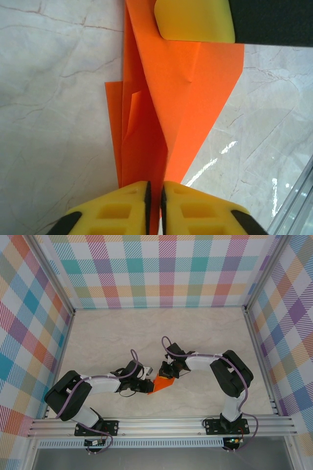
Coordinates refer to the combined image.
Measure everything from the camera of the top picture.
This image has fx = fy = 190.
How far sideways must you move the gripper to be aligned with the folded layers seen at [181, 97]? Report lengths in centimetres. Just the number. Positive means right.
+1.4
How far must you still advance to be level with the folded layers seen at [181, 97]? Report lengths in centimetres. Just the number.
3.0
